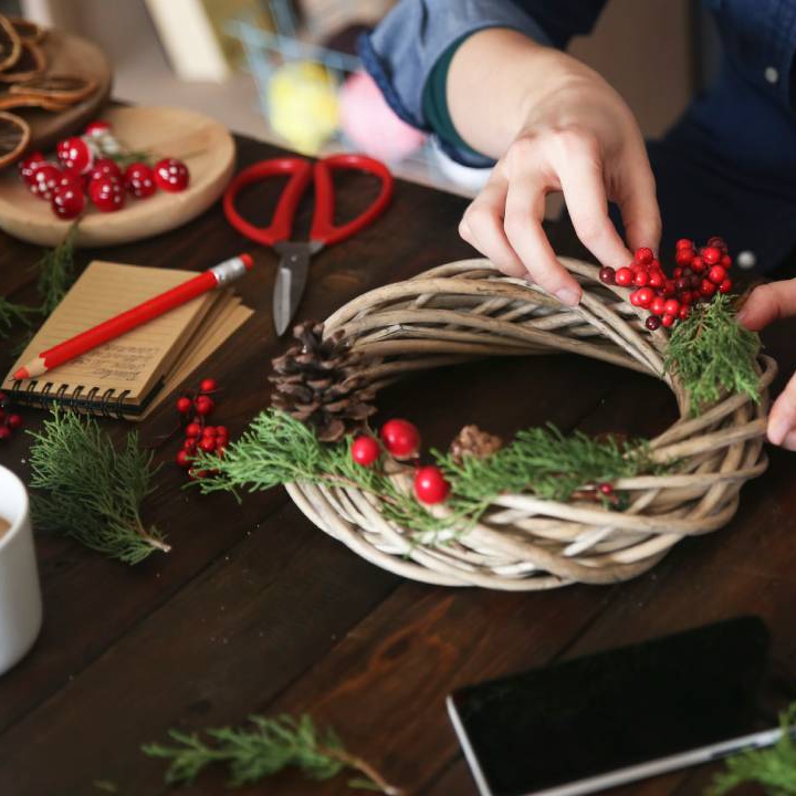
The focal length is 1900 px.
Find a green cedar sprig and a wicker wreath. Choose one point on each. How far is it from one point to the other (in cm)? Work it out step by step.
Green cedar sprig: at (397, 503), depth: about 86.4 cm
Wicker wreath: at (534, 523), depth: about 84.9 cm
Gap across the image: about 6.3 cm
Depth gap = 86.4 - 84.9 = 1.5 cm
Distance = sqrt(gap across the image^2 + depth gap^2) = sqrt(6.3^2 + 1.5^2) = 6.5 cm
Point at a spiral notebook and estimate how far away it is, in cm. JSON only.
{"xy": [128, 354], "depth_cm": 101.8}
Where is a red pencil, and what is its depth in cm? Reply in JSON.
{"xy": [136, 317], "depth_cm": 103.7}
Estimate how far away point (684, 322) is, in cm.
92.3
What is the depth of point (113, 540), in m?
0.906
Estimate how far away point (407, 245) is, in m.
1.102
